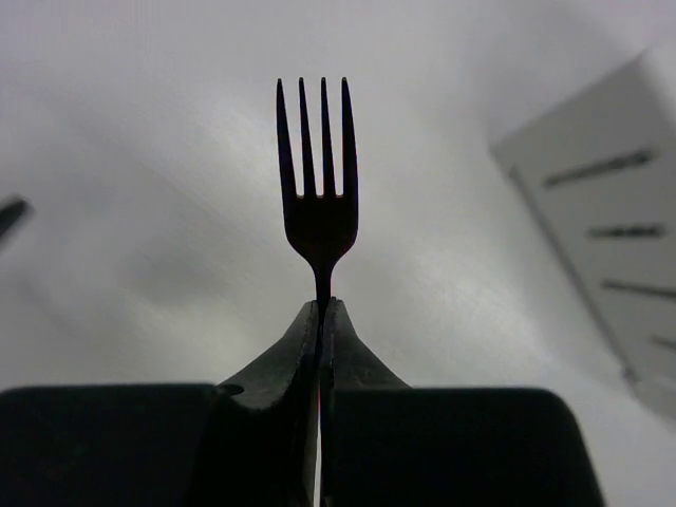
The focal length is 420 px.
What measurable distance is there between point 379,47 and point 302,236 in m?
0.155

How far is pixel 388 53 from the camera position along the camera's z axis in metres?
0.237

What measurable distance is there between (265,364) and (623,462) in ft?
0.912

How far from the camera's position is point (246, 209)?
0.799 feet

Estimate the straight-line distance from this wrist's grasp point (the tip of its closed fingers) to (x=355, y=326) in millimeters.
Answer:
104

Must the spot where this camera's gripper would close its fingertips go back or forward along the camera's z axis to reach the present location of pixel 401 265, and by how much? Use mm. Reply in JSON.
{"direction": "forward", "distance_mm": 98}

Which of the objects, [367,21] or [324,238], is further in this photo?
[367,21]

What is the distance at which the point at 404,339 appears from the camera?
0.823 ft

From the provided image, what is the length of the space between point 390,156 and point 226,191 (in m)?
0.097

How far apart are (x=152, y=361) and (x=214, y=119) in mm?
148

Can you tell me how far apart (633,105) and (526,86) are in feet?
0.353

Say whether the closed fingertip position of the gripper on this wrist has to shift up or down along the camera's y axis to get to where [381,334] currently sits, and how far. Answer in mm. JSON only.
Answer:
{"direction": "down", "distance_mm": 27}

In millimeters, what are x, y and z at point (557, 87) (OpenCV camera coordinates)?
(125, -98, 239)

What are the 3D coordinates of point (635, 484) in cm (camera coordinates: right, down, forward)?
(18.5, 14.3, 25.9)

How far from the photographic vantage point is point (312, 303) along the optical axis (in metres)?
0.139

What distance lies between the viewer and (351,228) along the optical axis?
135mm

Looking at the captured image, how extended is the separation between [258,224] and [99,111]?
0.366ft

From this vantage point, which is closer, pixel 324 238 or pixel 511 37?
pixel 324 238

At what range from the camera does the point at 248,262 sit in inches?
9.69

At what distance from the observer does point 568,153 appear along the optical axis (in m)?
0.190

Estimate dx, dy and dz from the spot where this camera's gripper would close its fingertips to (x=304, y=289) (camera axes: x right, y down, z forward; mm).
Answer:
(-16, 1, 99)

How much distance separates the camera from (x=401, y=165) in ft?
0.794

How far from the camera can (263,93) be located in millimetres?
238

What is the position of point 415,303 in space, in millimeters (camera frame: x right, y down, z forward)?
(45, 28, 249)

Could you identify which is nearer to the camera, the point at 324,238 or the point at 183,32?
the point at 324,238
